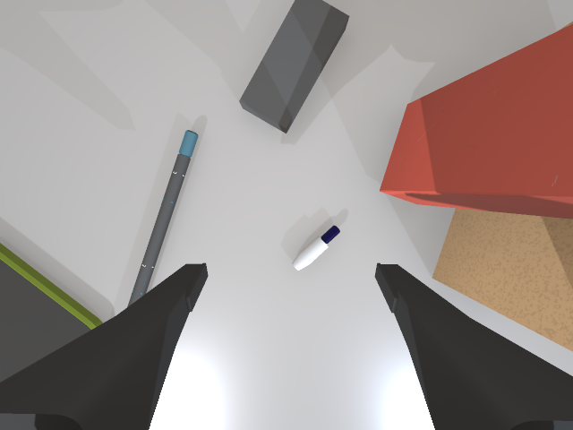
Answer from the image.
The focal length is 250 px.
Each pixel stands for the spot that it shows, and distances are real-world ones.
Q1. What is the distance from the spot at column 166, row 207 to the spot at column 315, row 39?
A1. 12.0 cm

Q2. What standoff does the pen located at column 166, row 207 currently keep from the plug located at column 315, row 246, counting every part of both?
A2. 7.4 cm

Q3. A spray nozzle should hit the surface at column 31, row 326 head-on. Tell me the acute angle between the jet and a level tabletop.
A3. 90°

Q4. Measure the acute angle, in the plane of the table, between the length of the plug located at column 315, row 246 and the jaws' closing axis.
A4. 43°

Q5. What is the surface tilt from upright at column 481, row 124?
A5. 13°

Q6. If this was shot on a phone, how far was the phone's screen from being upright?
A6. 87°

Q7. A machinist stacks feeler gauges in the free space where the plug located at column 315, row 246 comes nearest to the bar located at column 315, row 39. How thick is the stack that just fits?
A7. 5.8 cm

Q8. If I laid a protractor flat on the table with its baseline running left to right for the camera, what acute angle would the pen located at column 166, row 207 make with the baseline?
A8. 70°

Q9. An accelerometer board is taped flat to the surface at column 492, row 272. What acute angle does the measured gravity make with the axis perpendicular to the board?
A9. 90°

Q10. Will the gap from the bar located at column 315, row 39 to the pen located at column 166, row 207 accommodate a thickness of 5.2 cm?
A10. no

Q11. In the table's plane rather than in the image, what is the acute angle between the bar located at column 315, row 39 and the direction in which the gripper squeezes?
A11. 60°

